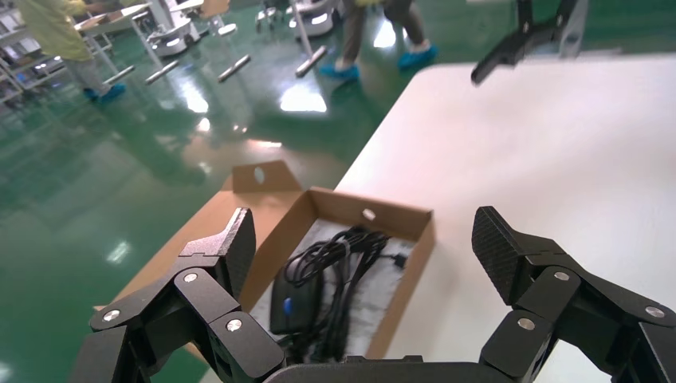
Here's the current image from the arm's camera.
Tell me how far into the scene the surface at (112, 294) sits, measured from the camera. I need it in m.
1.72
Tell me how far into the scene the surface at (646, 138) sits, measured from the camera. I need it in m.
0.45
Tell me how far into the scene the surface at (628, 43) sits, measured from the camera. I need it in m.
2.12
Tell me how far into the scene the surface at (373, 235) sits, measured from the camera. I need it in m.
0.43
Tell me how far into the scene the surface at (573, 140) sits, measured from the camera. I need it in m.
0.48
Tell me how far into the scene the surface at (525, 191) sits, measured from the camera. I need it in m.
0.44
